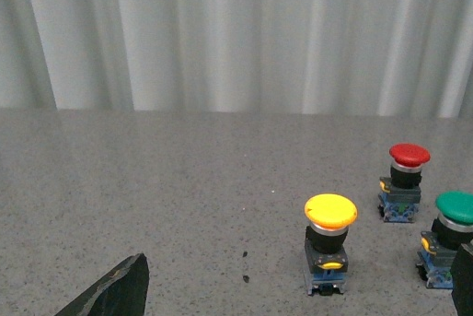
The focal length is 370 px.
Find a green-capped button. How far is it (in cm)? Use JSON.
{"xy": [464, 207], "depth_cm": 27.3}
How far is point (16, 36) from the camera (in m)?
0.657
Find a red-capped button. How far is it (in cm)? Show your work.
Location: (410, 156)
Edge pixels: (391, 155), (429, 155)
Apparent size = 429 - 391 = 38 px
True size ~ 3.5 cm
Depth = focal length * true size / apparent size = 370 * 3.5 / 38 = 34.1 cm
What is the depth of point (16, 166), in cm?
48.1
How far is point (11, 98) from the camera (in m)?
0.694
